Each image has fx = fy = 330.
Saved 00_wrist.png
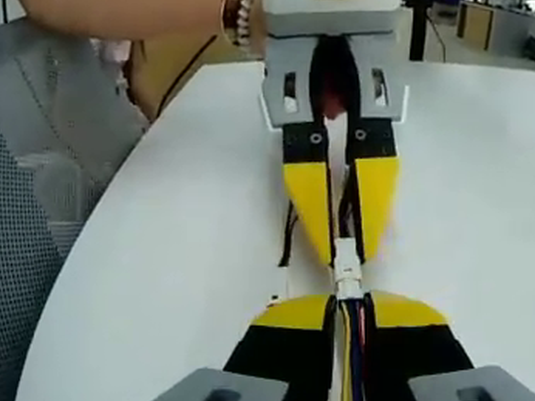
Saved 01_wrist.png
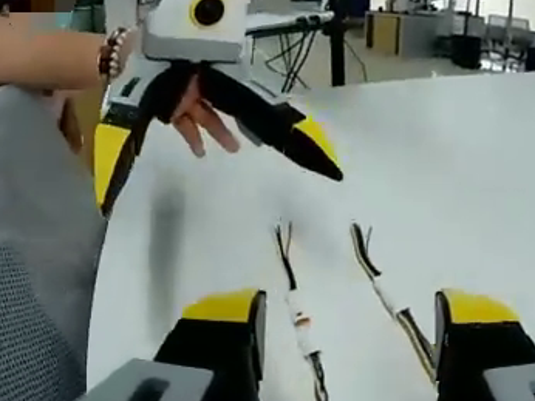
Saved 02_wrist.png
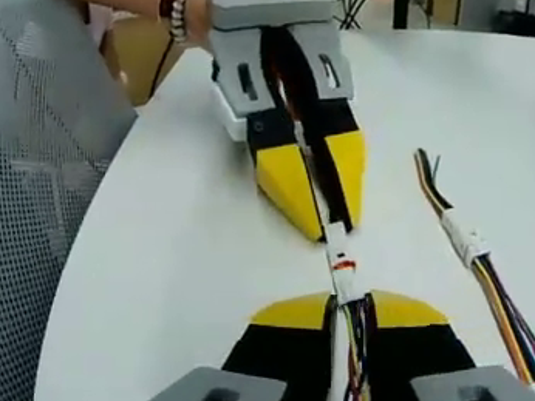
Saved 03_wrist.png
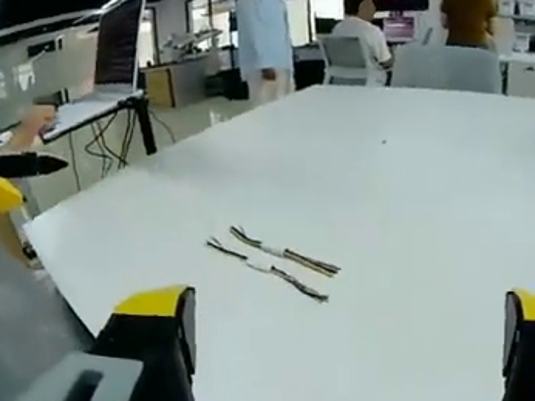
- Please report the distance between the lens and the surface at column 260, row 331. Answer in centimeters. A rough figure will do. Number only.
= 28
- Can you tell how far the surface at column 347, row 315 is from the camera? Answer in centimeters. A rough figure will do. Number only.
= 27
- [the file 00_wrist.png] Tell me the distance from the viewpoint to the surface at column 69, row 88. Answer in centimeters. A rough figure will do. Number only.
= 26
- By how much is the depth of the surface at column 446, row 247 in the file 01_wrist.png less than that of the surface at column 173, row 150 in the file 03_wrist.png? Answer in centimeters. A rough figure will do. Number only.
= 55
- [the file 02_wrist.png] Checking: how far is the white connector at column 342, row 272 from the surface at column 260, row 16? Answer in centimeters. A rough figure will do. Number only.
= 14
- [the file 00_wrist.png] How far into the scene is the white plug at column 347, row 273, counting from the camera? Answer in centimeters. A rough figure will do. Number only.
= 14
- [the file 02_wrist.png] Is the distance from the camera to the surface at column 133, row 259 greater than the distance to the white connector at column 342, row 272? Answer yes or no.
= Yes.
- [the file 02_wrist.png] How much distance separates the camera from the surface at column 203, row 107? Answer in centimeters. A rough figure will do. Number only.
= 30
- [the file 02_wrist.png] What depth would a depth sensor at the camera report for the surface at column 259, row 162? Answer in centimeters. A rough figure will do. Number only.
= 16
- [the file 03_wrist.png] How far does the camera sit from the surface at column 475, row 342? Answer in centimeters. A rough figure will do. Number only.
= 21
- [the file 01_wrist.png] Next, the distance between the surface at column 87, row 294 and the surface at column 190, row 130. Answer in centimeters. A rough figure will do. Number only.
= 17
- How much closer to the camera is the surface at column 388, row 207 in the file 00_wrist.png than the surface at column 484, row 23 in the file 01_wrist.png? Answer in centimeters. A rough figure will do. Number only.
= 381
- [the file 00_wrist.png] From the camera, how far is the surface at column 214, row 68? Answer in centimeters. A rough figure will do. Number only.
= 54
